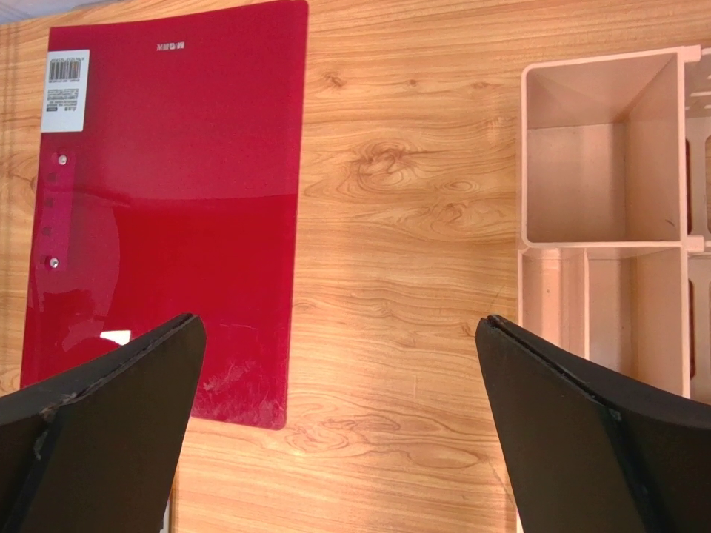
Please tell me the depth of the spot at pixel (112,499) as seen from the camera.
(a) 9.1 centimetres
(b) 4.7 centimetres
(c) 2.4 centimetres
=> (a) 9.1 centimetres
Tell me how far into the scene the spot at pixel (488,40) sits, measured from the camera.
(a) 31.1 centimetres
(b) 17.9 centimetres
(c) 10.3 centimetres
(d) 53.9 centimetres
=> (a) 31.1 centimetres
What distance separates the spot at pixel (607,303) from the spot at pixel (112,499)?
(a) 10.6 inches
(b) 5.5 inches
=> (a) 10.6 inches
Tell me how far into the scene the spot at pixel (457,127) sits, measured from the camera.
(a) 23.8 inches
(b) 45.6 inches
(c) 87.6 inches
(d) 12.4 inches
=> (d) 12.4 inches
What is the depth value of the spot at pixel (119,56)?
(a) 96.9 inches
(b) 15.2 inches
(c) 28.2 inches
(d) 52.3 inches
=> (b) 15.2 inches
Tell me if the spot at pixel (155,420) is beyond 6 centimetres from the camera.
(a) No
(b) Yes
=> (b) Yes
